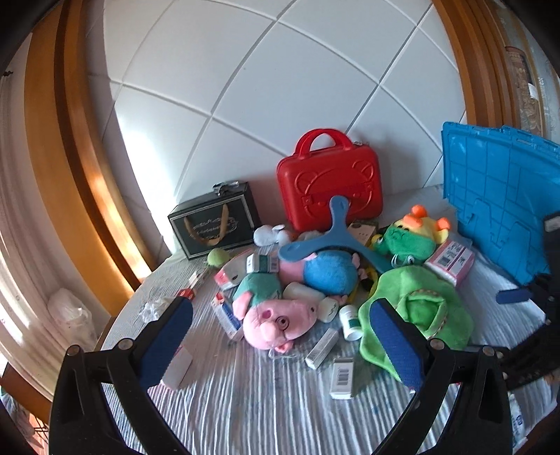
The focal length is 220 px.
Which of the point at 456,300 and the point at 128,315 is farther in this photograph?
the point at 128,315

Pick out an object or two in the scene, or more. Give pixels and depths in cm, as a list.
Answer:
- blue round plush [329, 273]: 39.2 cm
- pink plush pig [280, 320]: 33.5 cm
- blue three-armed plastic boomerang [332, 238]: 46.9 cm
- white ribbed tablecloth [252, 395]: 27.9 cm

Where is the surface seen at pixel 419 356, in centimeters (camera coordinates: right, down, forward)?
(5.5, 4.7, 6.2)

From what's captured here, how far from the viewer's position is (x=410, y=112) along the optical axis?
0.609 metres

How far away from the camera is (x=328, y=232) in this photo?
1.582 ft

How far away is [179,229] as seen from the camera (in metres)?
0.657

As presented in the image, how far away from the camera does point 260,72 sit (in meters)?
0.543

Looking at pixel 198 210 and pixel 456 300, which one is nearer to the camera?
pixel 456 300

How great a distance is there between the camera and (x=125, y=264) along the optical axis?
71.3 cm

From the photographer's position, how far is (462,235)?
0.429 metres

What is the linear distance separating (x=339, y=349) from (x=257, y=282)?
199 millimetres

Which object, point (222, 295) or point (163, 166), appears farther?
point (163, 166)

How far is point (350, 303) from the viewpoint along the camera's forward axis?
39.7cm

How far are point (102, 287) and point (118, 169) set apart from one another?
52.9cm

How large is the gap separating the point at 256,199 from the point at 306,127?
0.307 meters

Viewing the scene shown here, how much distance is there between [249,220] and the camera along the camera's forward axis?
66.4 centimetres

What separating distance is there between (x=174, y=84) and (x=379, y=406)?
0.965 meters

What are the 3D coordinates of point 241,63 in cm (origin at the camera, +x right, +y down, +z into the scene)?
(-12.2, -56.0, 52.2)
